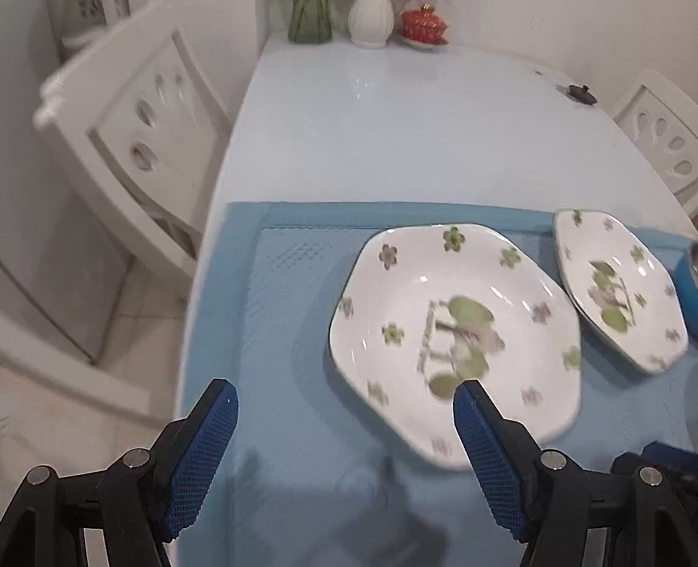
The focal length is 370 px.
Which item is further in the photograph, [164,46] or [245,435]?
[164,46]

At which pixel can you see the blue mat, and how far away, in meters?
(287, 309), 0.248 meters

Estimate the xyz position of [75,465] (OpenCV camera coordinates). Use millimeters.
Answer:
(-194, 128, 181)

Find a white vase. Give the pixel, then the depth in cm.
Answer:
[372, 19], 52.8 cm

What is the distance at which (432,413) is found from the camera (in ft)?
0.673

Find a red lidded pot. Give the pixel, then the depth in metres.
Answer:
[424,25], 0.548 metres

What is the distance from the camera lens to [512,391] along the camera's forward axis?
0.218 metres

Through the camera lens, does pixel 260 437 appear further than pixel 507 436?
Yes

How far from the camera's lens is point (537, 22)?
580 mm

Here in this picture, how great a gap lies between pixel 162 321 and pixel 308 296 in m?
0.838

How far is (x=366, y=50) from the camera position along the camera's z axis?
56.2 centimetres

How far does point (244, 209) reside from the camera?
296mm

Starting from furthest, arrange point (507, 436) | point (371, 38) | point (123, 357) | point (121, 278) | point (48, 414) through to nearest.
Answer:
point (121, 278)
point (123, 357)
point (371, 38)
point (48, 414)
point (507, 436)

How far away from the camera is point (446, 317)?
9.92 inches

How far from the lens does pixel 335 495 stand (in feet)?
0.600

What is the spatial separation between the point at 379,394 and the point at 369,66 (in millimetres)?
525

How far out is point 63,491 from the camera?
56mm

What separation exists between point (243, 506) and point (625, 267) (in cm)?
39.2

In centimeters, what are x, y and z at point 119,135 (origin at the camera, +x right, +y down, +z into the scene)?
(-20.5, -13.4, 26.2)

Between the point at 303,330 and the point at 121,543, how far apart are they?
0.640 ft
